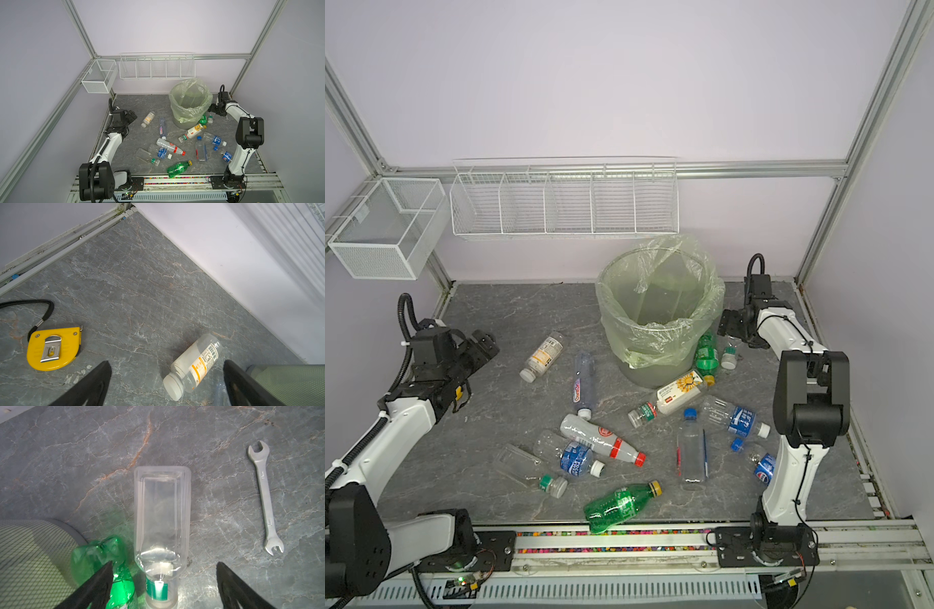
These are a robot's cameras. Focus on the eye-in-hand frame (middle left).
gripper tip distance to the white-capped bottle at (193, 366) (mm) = 150
